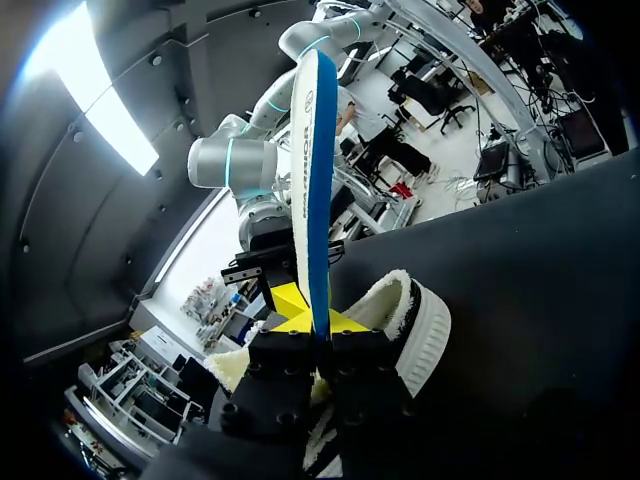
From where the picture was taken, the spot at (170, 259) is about 3.55m away.
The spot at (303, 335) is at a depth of 0.08m.
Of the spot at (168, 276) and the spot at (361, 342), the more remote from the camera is the spot at (168, 276).
